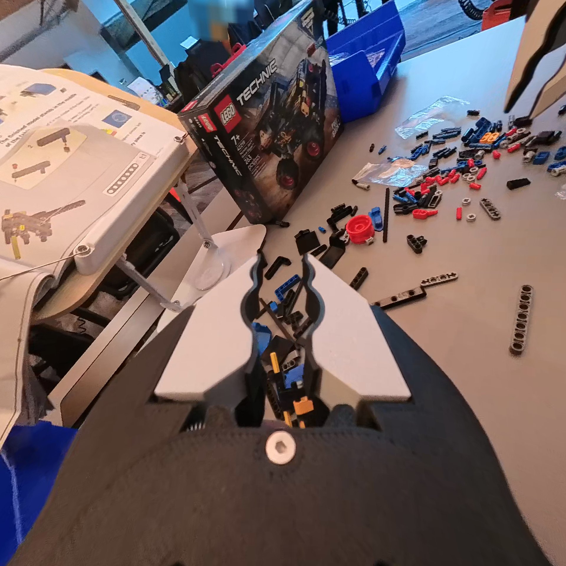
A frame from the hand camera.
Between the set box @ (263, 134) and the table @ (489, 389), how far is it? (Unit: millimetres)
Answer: approximately 372 mm
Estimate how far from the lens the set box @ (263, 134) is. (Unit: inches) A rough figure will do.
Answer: approximately 13 in
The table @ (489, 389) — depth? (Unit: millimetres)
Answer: approximately 167 mm
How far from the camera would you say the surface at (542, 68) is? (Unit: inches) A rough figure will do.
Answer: approximately 12 in
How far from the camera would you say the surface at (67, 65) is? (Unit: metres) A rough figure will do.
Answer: approximately 4.69 m
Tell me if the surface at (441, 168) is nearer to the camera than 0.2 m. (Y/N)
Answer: N
